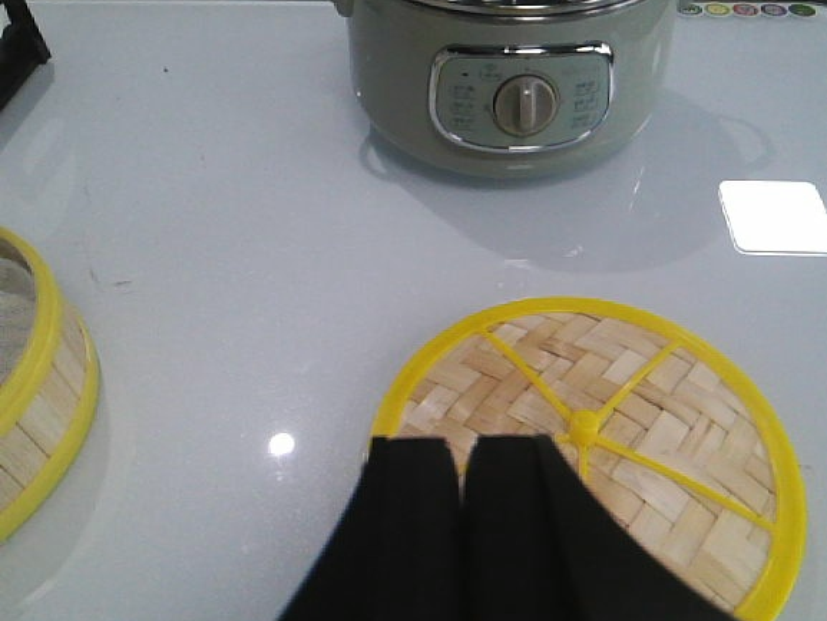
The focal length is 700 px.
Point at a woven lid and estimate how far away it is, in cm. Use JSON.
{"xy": [674, 438], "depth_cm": 35.2}
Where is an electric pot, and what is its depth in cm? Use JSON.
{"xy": [489, 72], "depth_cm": 44.2}
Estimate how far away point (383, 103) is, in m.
0.51
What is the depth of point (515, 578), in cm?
8.4
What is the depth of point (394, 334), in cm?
44.1
